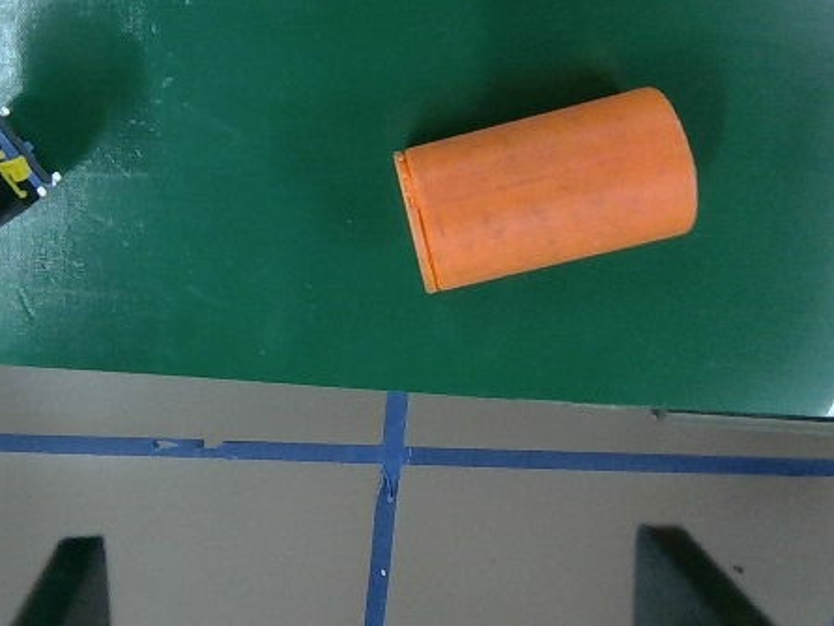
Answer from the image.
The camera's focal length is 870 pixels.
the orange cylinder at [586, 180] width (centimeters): 4.5
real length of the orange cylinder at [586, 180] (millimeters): 84
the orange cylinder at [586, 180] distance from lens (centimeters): 25.9
